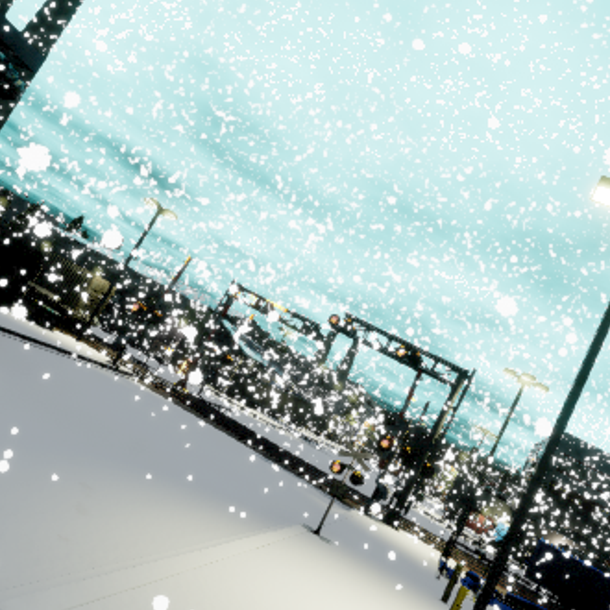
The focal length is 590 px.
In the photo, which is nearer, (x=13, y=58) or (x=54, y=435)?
(x=54, y=435)

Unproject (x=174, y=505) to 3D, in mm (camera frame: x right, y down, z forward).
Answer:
(-2912, 4522, 13614)

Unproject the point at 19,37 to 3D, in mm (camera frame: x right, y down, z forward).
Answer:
(-11504, -10838, 24300)

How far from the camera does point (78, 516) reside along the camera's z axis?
32.5 feet

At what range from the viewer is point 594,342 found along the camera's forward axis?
36.0 feet

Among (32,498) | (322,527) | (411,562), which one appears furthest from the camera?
(411,562)

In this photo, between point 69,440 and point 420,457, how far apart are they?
20.1 m

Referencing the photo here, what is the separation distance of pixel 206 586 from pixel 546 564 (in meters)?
23.6

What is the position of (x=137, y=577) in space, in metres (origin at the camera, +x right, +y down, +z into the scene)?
(-2.18, 3.59, 7.98)

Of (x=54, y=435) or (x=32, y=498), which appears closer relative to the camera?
(x=32, y=498)

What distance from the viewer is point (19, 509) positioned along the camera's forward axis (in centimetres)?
898

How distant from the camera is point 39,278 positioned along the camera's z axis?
40100 mm

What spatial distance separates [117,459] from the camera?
14977 millimetres

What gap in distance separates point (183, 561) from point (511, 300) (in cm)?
718

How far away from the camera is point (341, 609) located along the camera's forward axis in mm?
11533

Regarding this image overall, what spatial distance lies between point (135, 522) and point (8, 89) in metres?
20.5

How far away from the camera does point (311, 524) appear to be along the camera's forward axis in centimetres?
1850

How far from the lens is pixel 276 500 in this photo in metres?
21.3

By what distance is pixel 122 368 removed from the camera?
35417mm

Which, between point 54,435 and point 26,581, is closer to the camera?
point 26,581

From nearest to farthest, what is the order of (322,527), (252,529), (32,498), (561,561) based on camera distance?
(32,498) < (252,529) < (322,527) < (561,561)

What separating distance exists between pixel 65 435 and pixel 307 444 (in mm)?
54684

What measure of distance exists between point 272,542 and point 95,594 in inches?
288
